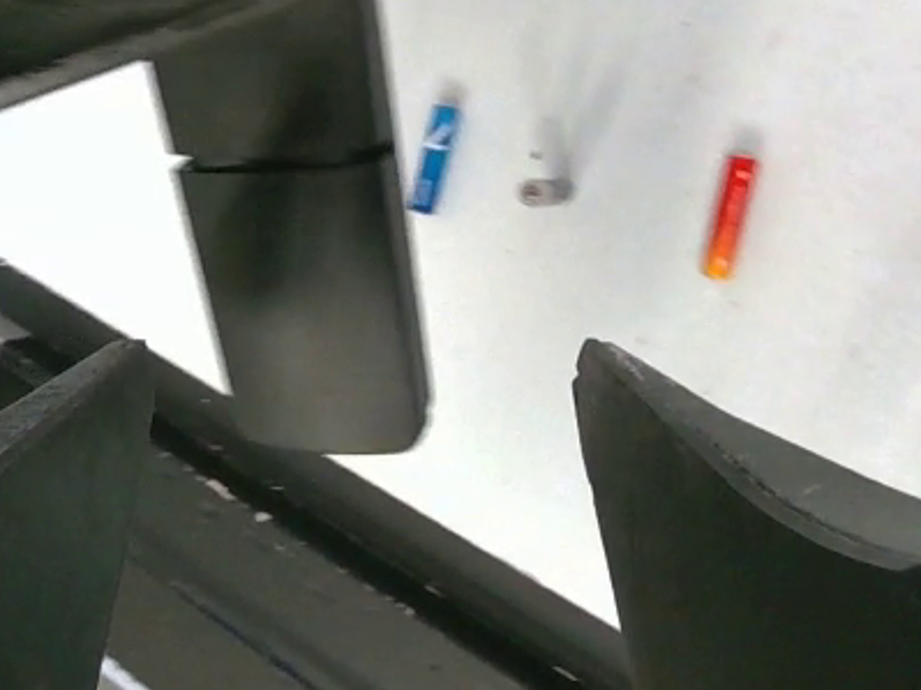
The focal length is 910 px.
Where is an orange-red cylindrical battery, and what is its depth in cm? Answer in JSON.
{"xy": [739, 169], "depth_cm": 30.7}
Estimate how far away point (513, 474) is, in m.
0.361
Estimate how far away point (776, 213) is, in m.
0.310
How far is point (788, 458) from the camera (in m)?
0.095
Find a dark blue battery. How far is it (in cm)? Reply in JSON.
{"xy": [442, 128], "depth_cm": 35.4}
